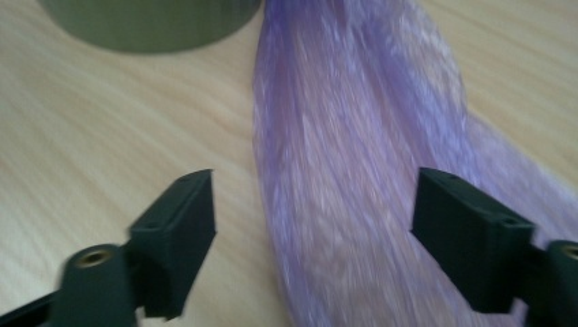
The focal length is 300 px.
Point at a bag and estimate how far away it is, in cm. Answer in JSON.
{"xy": [355, 179], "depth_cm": 15.7}
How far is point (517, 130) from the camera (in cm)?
19.9
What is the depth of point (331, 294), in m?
0.11
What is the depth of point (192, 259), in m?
0.08
